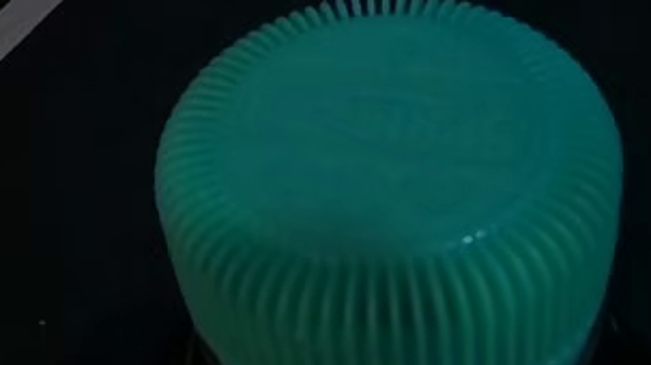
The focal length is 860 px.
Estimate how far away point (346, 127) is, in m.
0.069
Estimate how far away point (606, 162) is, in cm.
6.9
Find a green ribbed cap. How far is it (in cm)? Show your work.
Location: (387, 172)
Endpoints: (164, 223), (615, 223)
Size in pixels = 615 - 164 = 451 px
Actual size ≈ 3.6 cm
Distance from the camera = focal length * actual size / size in pixels = 860 * 3.6 / 451 = 6.9 cm
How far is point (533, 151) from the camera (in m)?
0.067
